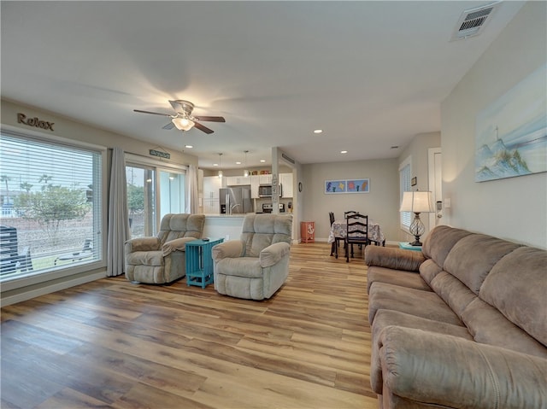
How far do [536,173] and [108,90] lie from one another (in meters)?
3.91

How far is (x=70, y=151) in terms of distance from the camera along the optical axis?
11.5 ft

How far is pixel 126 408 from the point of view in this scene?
4.42 feet

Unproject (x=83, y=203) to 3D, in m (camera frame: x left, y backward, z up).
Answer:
(3.09, -3.64, 0.01)

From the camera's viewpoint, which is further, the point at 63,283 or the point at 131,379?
the point at 63,283

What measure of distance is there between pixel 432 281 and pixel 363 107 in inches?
91.2

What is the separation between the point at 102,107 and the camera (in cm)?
303

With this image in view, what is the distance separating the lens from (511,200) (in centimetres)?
167

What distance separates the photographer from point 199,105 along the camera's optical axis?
119 inches

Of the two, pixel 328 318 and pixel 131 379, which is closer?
pixel 131 379

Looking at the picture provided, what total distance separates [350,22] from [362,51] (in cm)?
39

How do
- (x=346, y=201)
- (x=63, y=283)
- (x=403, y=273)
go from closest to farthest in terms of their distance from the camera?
(x=403, y=273) < (x=63, y=283) < (x=346, y=201)

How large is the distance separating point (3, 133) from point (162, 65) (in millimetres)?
2440

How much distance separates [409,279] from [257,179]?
5.80m

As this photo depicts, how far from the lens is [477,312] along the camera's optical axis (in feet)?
4.30

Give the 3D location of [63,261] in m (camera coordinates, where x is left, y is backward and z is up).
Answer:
(3.18, -3.39, -0.87)

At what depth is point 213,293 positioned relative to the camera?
121 inches

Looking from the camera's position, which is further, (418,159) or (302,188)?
(302,188)

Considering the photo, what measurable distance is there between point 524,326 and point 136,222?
531 cm

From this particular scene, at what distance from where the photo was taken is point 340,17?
1598mm

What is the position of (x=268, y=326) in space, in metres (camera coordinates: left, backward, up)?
(0.05, -2.22, -1.21)

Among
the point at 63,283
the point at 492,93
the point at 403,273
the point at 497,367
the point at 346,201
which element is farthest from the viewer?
the point at 346,201

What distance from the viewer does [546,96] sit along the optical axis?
4.34 feet
